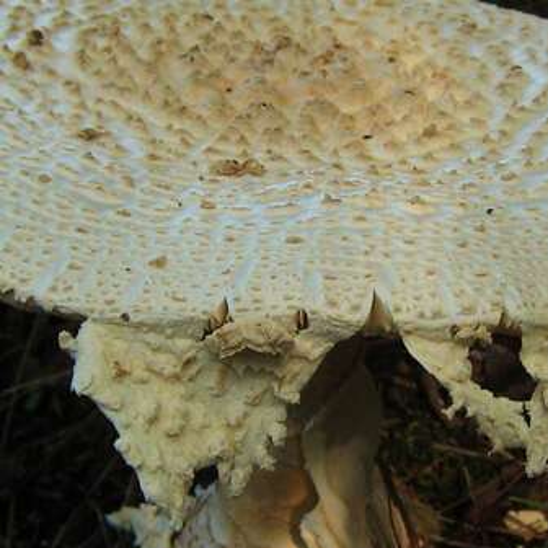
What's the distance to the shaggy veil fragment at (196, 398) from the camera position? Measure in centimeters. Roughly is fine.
The shaggy veil fragment at (196, 398) sits about 27 cm away.
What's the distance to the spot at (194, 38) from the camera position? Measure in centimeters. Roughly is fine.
The spot at (194, 38) sits about 35 cm away.
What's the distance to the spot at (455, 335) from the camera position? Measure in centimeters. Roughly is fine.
The spot at (455, 335) sits about 27 cm away.
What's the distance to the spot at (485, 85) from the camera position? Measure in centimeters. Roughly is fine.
The spot at (485, 85) sits about 34 cm away.
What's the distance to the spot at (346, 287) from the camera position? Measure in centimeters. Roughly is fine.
The spot at (346, 287) sits about 27 cm away.
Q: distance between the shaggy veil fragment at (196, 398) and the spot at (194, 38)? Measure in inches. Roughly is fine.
~4 in
